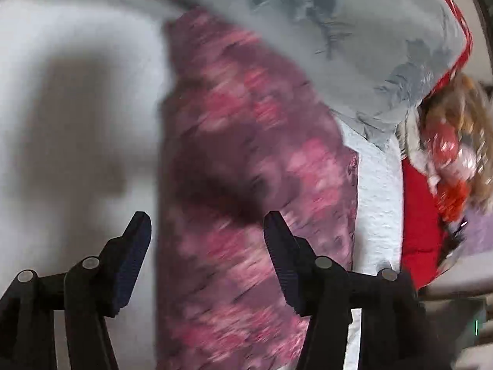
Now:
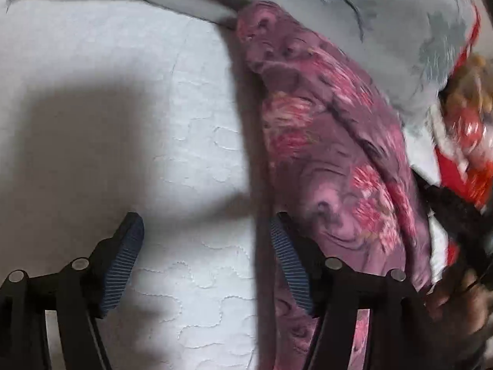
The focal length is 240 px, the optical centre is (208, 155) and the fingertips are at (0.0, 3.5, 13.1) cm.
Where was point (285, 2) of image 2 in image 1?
[252, 18]
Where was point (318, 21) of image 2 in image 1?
[283, 37]
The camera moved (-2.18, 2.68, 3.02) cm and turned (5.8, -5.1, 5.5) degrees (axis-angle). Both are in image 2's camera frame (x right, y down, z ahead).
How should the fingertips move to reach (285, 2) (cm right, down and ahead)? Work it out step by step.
Match in image 1: (252, 18)
Lens distortion: too large to triangulate
Estimated depth: about 18.7 cm
Right of the camera: about 7.3 cm
Down from the camera: about -14.6 cm
From the fingertips = (right, down, depth) - fingertips = (7.3, -14.6, 18.7) - (0.0, 3.5, 13.1) = (7.3, -18.1, 5.6) cm
Between the fingers? no
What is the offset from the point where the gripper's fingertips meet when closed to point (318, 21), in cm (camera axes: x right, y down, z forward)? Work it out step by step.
Match in image 1: (283, 37)
Lens distortion: too large to triangulate
Estimated depth: about 19.9 cm
Right of the camera: about 11.3 cm
Down from the camera: about -13.8 cm
From the fingertips = (right, down, depth) - fingertips = (11.3, -13.8, 19.9) - (0.0, 3.5, 13.1) = (11.3, -17.3, 6.8) cm
Between the fingers? no
